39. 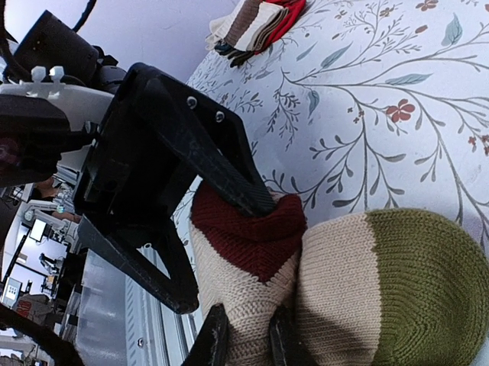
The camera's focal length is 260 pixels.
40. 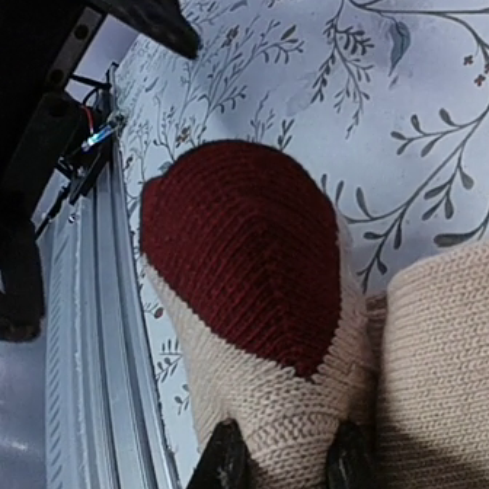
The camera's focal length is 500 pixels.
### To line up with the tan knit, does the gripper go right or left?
right

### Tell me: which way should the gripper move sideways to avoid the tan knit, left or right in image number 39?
left

